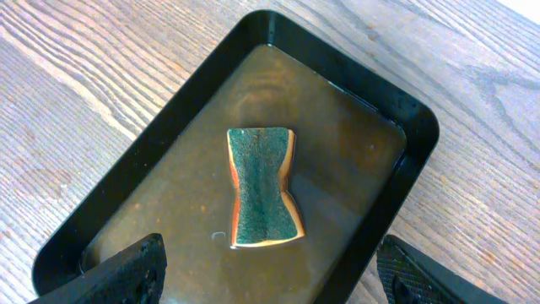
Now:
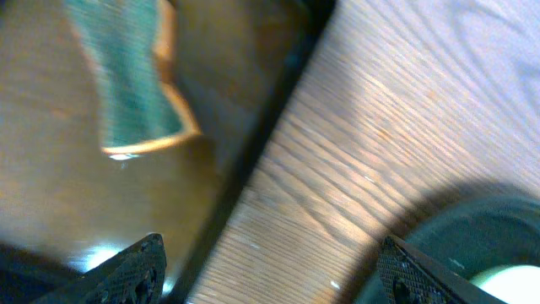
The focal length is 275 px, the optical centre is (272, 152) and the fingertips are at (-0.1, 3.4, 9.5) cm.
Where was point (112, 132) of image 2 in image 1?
[243, 230]
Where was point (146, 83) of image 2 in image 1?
[270, 193]
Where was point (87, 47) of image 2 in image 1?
[234, 164]
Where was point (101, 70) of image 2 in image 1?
[241, 182]
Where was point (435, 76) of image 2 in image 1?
out of view
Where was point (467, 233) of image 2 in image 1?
out of view
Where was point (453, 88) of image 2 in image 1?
out of view
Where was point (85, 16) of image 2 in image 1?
[238, 143]
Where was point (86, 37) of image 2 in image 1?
[234, 157]
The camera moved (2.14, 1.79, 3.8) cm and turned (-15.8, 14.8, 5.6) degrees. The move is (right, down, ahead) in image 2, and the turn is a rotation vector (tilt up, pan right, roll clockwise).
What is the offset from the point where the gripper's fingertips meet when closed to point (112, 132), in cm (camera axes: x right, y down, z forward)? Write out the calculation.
In image 1: (243, 230)
Lens distortion: small
Without the rotation = (243, 230) rotated by (15.8, -14.8, -5.6) degrees = (174, 160)
Parallax in x = 174 - 112 = 62 px
Pixels from centre = 174 - 272 = -98 px
Depth = (focal length · move right - pixels from centre · move ahead) / parallax = (275 · 2.14 - (-98) · 3.8) / 62 = (588.5 - (-372.4)) / 62 = 960.9 / 62 = 15.5 cm
Right of the camera = (x - centre x) · depth / focal length = (112 - 272) · 15.5 / 275 = -9.0 cm
Down from the camera = (y - centre y) · depth / focal length = (132 - 152) · 15.5 / 275 = -1.1 cm
Offset = (right, down, depth) - fingertips = (-9.0, -1.1, 15.5) - (-0.1, 3.4, 9.5) = (-8.9, -4.5, 6.0) cm
If I closed now, would that point be between the fingertips? no
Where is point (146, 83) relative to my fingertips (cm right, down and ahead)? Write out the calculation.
In image 1: (270, 193)
Lens distortion: small
Without the rotation = (270, 193) rotated by (15.8, -14.8, -5.6) degrees = (197, 120)
Parallax in x = 197 - 146 = 51 px
Pixels from centre = 197 - 272 = -75 px
Depth = (focal length · move right - pixels from centre · move ahead) / parallax = (275 · 2.14 - (-75) · 3.8) / 51 = (588.5 - (-285)) / 51 = 873.5 / 51 = 17.1 cm
Right of the camera = (x - centre x) · depth / focal length = (146 - 272) · 17.1 / 275 = -7.8 cm
Down from the camera = (y - centre y) · depth / focal length = (83 - 152) · 17.1 / 275 = -4.3 cm
Offset = (right, down, depth) - fingertips = (-7.8, -4.3, 17.1) - (-0.1, 3.4, 9.5) = (-7.7, -7.7, 7.6) cm
If I closed now, would that point be between the fingertips? no
